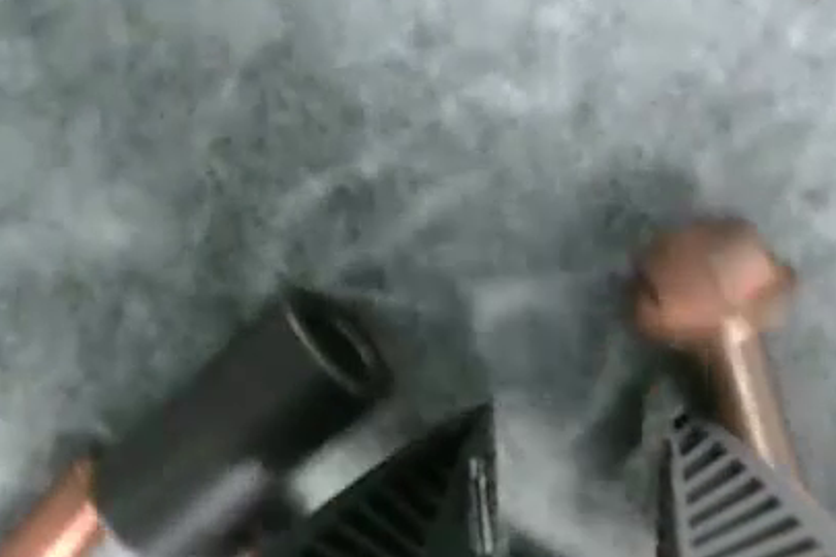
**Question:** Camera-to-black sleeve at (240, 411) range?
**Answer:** 0.103 m

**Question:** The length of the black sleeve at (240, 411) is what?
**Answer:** 0.038 m

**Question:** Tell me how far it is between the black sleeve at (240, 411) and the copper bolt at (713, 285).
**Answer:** 0.055 m

